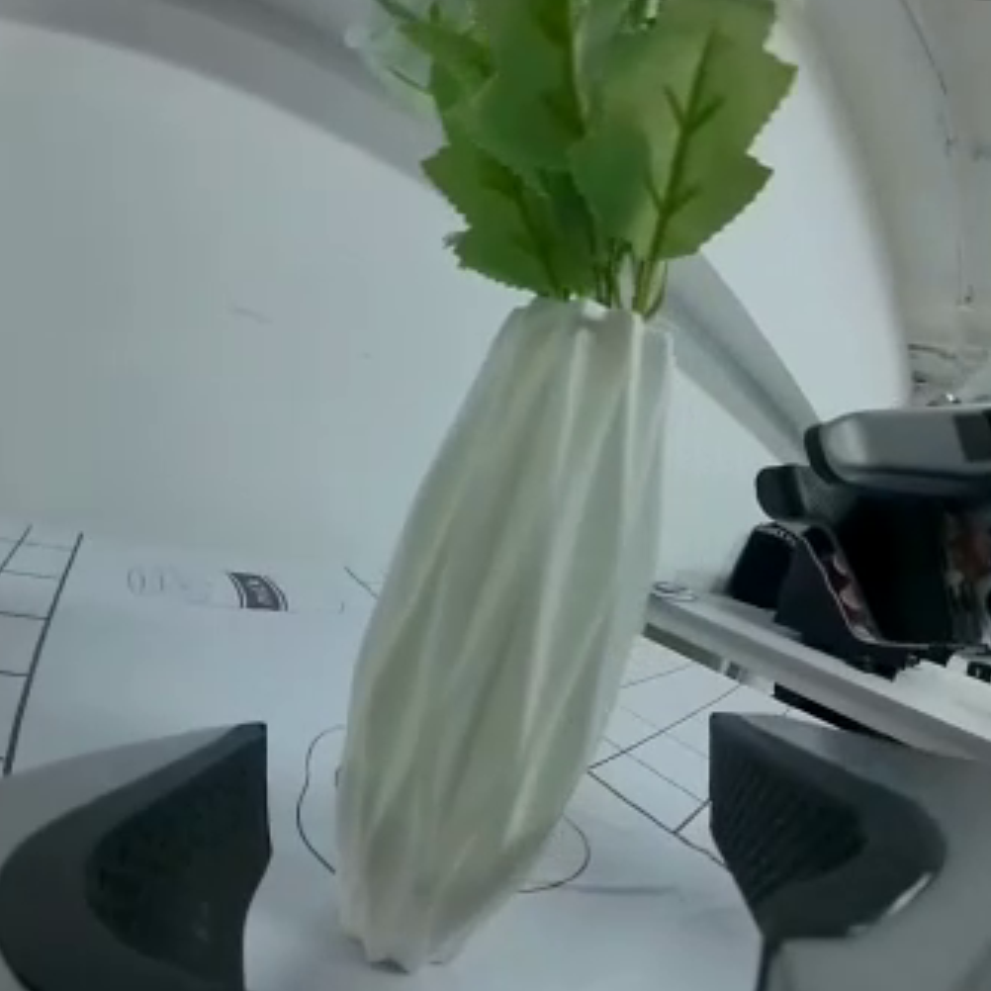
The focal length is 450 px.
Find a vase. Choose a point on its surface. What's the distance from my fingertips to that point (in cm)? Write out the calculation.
Where the fingertips would meet: pixel (538, 721), depth: about 11.0 cm
Vase: pixel (508, 615), depth: about 9.6 cm
Forward = object depth - fingertip depth = 9.6 - 11.0 = -1.4 cm
Right of the fingertips: about -0.8 cm
Down from the fingertips: about -3.1 cm
Total distance = sqrt(forward^2 + right^2 + down^2) = sqrt((-1.4)^2 + (-0.8)^2 + (-3.1)^2) = 3.5 cm
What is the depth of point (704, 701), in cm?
44.2
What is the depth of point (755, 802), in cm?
6.4
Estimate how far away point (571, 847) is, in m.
0.194
